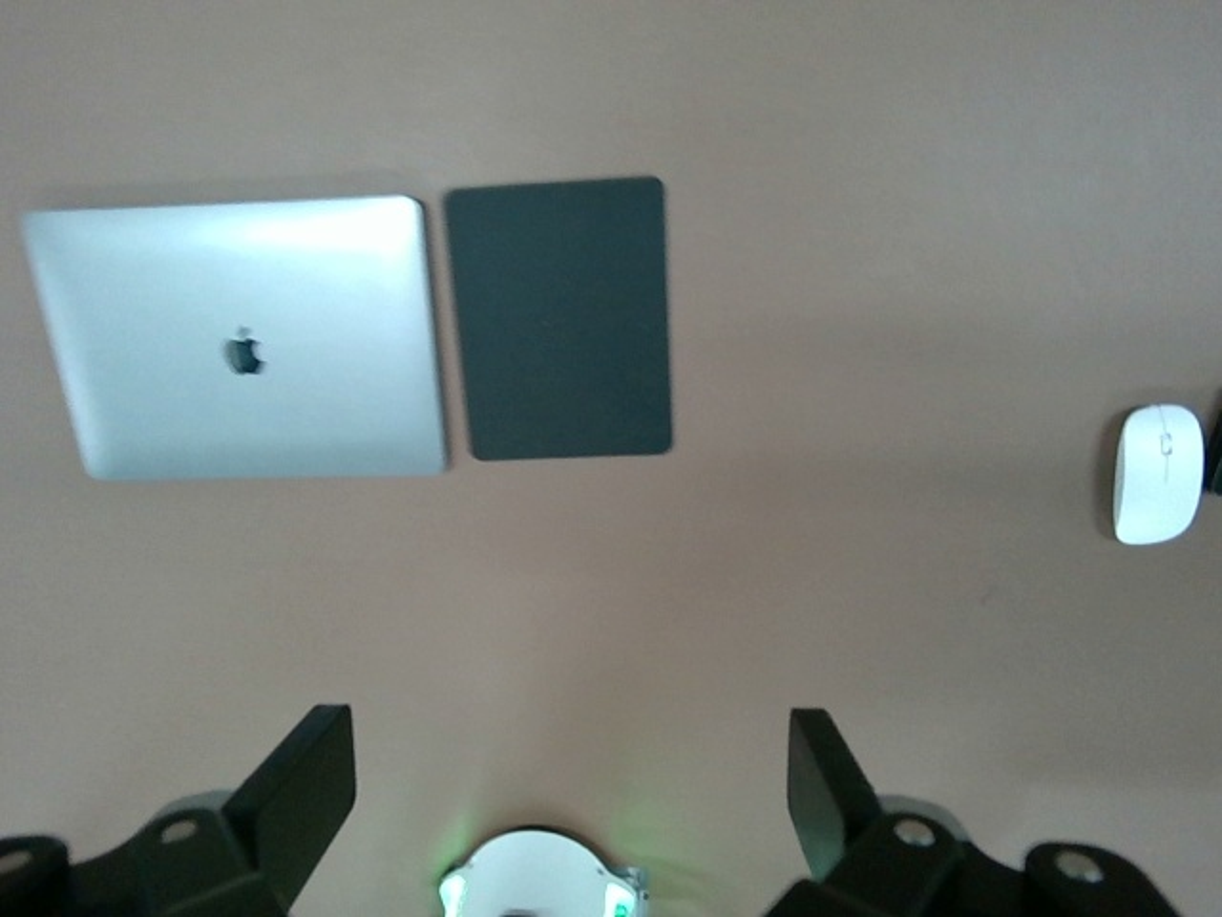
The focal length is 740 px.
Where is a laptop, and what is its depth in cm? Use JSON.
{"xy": [235, 339], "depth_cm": 56.9}
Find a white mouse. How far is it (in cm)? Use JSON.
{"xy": [1159, 459], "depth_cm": 55.0}
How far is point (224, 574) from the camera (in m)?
0.64
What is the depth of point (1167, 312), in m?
0.54
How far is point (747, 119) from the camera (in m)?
0.52
